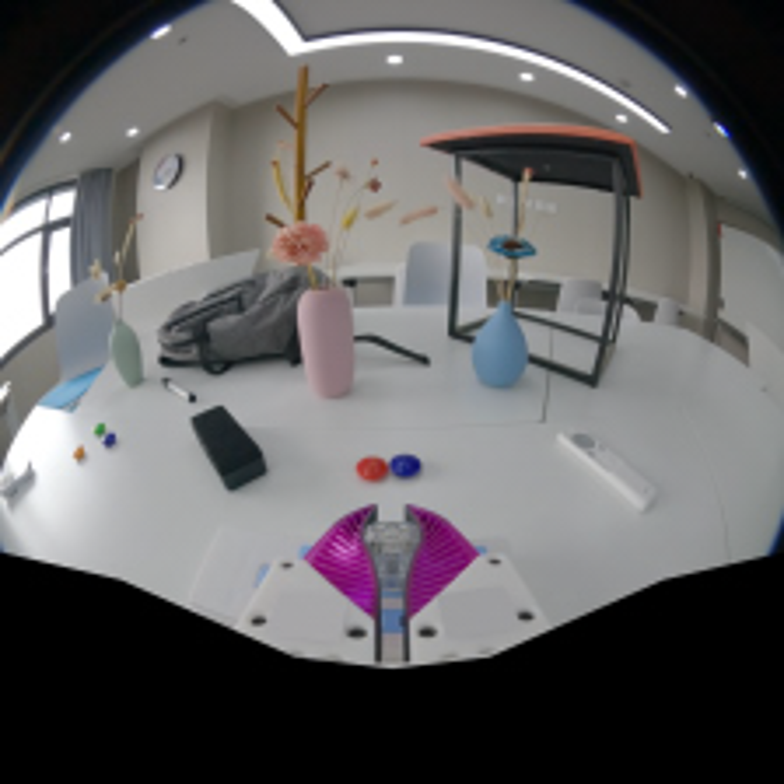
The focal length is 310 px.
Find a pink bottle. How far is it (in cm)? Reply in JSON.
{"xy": [323, 316], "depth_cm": 38.6}
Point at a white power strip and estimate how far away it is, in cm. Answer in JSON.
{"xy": [614, 470], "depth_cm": 25.5}
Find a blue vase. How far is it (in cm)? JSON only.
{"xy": [498, 355], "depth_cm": 42.9}
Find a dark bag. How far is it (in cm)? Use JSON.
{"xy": [253, 316], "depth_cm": 51.5}
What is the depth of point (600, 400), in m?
0.42
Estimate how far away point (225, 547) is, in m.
0.18
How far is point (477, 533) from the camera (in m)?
0.23
